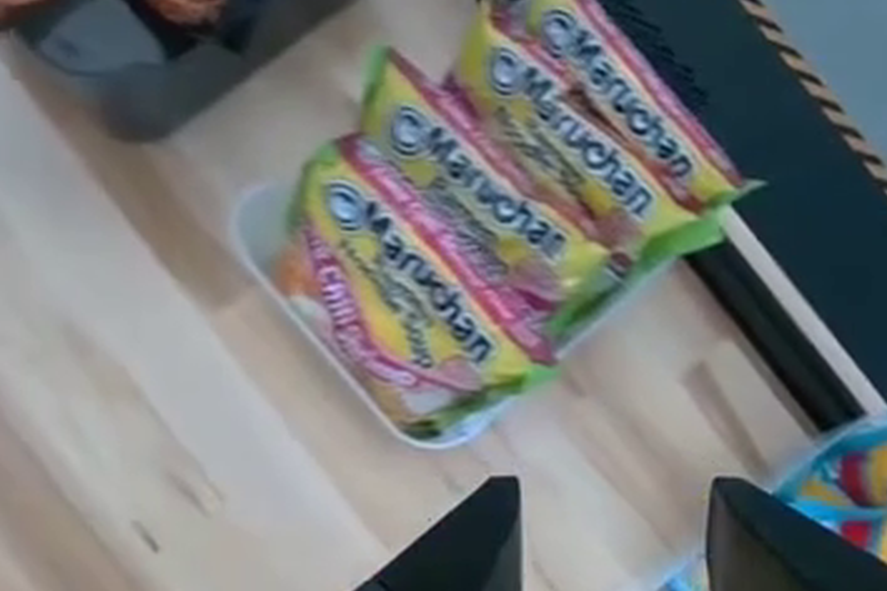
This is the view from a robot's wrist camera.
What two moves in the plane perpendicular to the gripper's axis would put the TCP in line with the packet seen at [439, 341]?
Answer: 53 millimetres left and 46 millimetres down.
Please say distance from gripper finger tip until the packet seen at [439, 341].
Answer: 227 millimetres.
